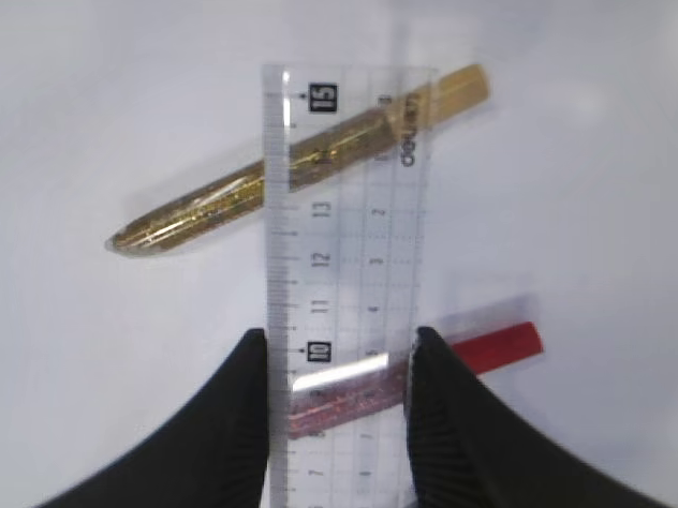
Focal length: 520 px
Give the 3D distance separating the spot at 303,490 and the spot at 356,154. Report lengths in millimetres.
75 millimeters.
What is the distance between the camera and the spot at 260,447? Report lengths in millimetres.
101 millimeters.
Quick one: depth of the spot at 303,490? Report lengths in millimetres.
119 millimeters.
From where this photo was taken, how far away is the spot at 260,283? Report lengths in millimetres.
195 millimeters.
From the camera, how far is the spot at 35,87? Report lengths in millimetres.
181 millimeters.
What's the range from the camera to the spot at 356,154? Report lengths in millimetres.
96 millimeters.
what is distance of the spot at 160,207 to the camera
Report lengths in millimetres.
189 millimeters.
